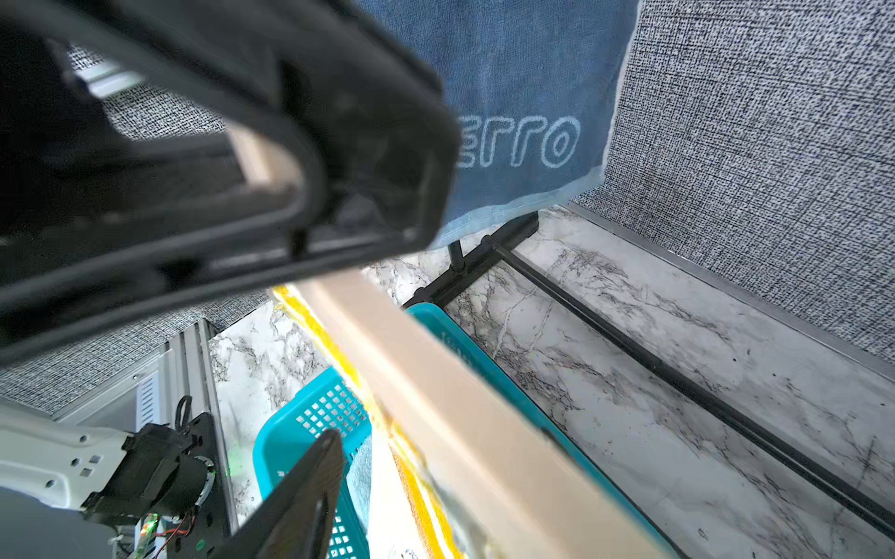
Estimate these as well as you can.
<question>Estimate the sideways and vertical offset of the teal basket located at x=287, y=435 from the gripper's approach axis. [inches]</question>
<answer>Aligning the claw with the teal basket located at x=287, y=435 in the tool frame takes 7.1 in to the left and 9.6 in down.</answer>
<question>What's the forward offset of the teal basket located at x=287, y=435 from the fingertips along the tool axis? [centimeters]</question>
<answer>18.9 cm forward.</answer>
